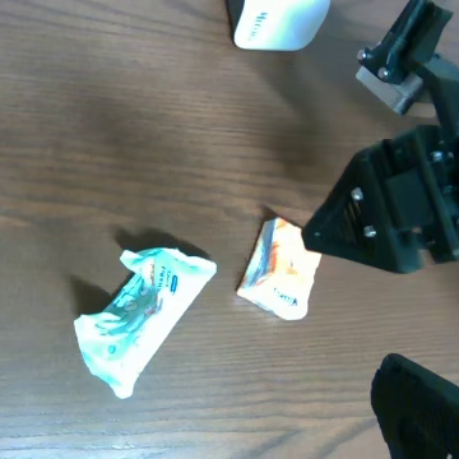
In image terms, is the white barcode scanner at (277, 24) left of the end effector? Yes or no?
no
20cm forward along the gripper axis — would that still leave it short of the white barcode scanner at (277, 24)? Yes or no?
yes
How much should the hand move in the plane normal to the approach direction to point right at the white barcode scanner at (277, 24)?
right: 10.0cm and up: 7.5cm
